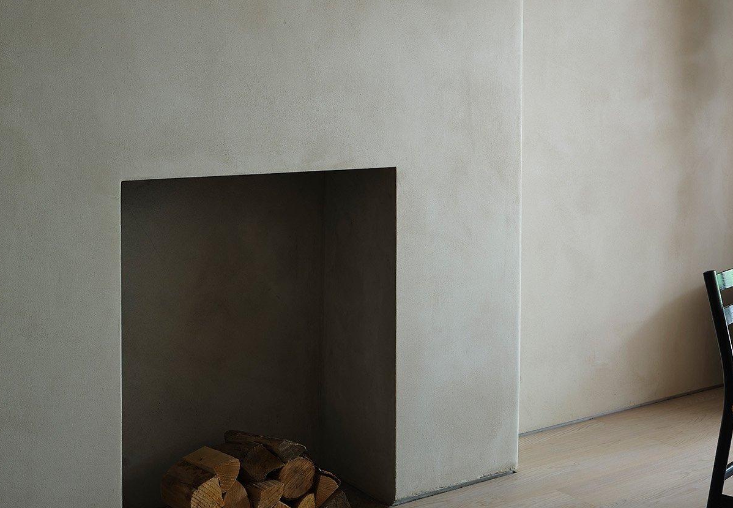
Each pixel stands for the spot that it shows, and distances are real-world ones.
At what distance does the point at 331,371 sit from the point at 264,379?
25cm

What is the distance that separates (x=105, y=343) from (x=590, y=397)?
2.37 m

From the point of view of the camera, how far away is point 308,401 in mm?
4118

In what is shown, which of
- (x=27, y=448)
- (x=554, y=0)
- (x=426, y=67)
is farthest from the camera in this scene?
(x=554, y=0)

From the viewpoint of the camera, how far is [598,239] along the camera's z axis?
4.67m

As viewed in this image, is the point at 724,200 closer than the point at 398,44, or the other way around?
the point at 398,44

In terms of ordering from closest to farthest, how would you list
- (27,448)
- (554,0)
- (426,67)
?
1. (27,448)
2. (426,67)
3. (554,0)

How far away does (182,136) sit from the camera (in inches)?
125

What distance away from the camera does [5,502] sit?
9.87 ft

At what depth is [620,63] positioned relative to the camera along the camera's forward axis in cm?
465

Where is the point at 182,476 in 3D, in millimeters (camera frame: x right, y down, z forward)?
(-574, 699, 3478)

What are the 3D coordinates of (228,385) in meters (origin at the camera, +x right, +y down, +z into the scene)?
(-0.48, 0.46, 3.89)

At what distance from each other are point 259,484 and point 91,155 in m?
1.19

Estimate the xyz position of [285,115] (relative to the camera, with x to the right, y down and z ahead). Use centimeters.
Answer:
(-24, -42, 334)

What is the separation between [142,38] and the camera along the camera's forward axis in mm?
3072

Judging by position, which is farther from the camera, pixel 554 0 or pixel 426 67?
pixel 554 0

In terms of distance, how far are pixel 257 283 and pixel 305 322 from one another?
0.87 ft

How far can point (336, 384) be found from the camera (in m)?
4.03

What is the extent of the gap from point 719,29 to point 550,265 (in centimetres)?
149

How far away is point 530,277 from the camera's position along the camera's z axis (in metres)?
4.45

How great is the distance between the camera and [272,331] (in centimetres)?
398

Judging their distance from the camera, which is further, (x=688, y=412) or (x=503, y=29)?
(x=688, y=412)

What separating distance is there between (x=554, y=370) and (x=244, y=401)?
55.0 inches
